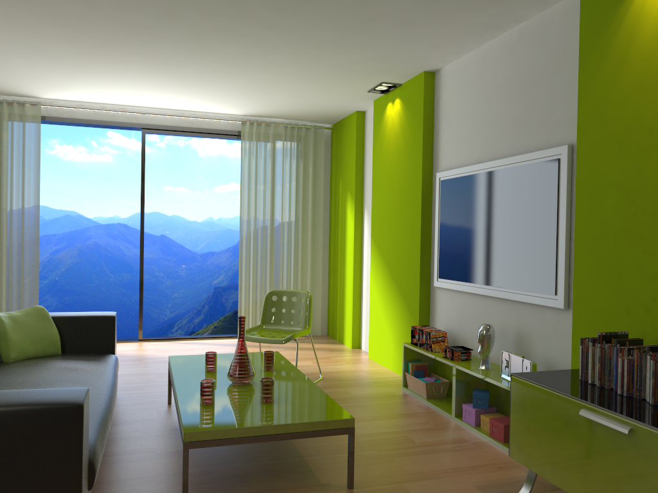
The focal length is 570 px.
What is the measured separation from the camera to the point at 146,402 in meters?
4.13

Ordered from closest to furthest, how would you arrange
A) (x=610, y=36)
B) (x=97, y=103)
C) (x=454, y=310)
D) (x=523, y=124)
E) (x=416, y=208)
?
(x=610, y=36), (x=523, y=124), (x=454, y=310), (x=416, y=208), (x=97, y=103)

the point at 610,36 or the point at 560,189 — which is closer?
the point at 610,36

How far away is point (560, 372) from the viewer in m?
2.80

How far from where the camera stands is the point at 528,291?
11.6 feet

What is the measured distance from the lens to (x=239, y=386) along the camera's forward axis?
3.31m

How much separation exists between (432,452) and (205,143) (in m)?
10.6

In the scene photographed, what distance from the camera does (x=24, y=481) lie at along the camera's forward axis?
1.94 metres

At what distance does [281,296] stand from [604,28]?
3.22 m

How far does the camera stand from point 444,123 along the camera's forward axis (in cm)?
462

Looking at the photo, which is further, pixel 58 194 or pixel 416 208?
pixel 58 194

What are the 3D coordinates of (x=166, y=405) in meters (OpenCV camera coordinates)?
(-1.17, 1.14, 4.08)

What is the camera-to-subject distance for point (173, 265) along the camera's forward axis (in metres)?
12.6

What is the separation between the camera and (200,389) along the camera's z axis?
295 centimetres

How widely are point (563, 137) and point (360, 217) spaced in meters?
3.19

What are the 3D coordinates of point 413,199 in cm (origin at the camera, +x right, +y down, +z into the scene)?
(73, -40, 492)

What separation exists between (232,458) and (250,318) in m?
3.64

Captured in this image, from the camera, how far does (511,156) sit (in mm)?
3770

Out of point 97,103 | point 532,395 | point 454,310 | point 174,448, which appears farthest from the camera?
point 97,103

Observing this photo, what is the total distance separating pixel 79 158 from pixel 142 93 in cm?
697

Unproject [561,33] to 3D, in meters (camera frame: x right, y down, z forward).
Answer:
(1.36, -1.25, 3.33)

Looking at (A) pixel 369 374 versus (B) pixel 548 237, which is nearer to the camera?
(B) pixel 548 237

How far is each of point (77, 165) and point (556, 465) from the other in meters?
11.5
